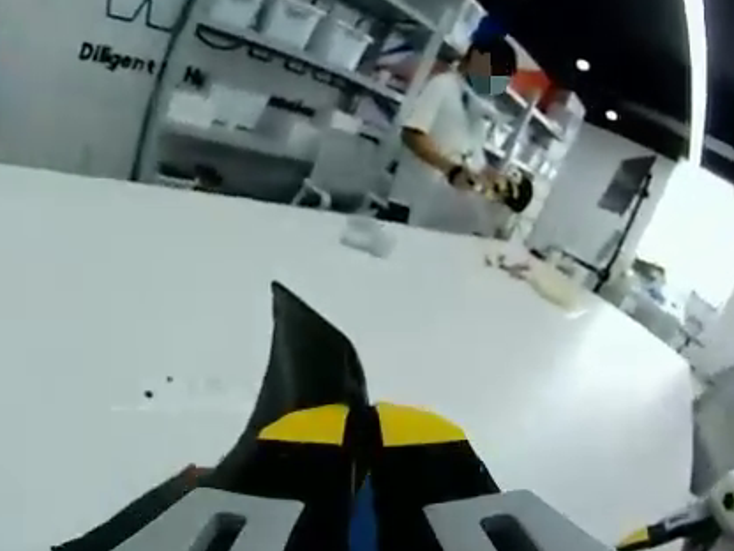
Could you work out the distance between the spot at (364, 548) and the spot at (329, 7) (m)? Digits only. 2.886
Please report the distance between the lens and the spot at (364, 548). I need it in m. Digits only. 0.267
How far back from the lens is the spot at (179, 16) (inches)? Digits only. 66.2
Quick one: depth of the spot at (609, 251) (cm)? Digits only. 187.0
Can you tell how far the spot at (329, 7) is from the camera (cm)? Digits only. 218.2
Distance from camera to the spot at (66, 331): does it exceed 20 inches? no
